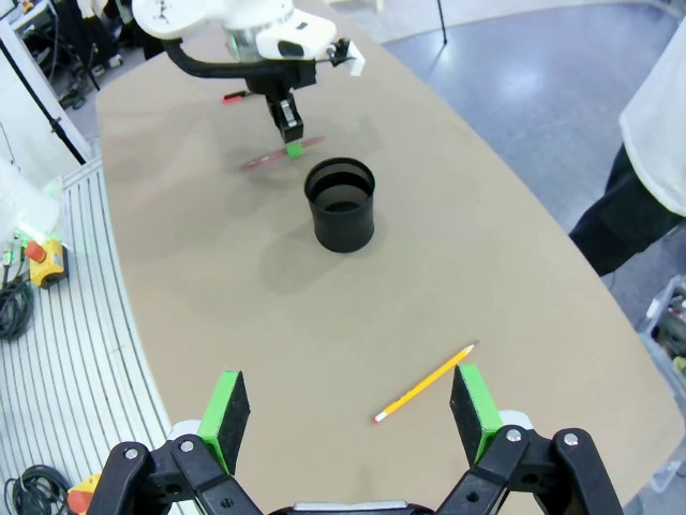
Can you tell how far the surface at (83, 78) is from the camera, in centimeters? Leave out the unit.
232.2
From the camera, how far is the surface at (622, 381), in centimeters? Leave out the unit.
41.3
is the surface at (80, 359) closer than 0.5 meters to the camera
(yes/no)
No
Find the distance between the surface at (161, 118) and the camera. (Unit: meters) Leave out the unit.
0.666
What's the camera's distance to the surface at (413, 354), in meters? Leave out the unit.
0.455
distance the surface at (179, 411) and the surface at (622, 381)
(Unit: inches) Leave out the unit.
22.9
